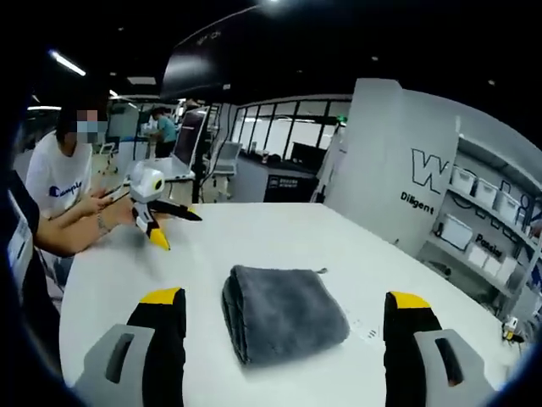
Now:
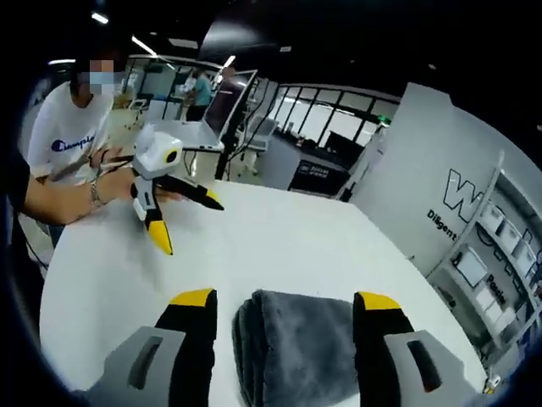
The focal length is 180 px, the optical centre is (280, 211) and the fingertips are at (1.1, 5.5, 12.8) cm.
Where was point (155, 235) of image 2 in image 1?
[155, 239]
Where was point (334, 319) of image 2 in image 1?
[300, 282]
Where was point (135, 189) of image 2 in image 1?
[136, 211]
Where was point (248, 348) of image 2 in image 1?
[233, 310]
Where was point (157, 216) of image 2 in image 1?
[156, 226]
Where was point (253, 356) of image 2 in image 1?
[237, 315]
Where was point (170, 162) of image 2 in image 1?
[158, 189]
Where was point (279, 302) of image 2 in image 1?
[251, 272]
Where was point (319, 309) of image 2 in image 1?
[285, 277]
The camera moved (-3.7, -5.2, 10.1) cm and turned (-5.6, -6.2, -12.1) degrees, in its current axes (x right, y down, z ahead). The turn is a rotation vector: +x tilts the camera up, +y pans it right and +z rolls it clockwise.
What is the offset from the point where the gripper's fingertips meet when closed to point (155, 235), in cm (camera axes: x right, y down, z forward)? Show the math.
Same point in image 1: (155, 239)
Lens distortion: too large to triangulate
Depth ≈ 19.1 cm
Right of the camera ≈ -16.4 cm
Down from the camera ≈ 3.1 cm
Offset = (right, down, depth) - fingertips = (-16.4, 3.1, 19.1) - (1.1, 5.5, 12.8) = (-17.5, -2.4, 6.3) cm
Between the fingers? no
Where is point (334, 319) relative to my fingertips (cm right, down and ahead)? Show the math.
Same point in image 1: (300, 282)
Lens distortion: too large to triangulate
Depth ≈ 23.1 cm
Right of the camera ≈ 8.3 cm
Down from the camera ≈ 16.5 cm
Offset = (right, down, depth) - fingertips = (8.3, 16.5, 23.1) - (1.1, 5.5, 12.8) = (7.2, 11.0, 10.3) cm
Between the fingers? no
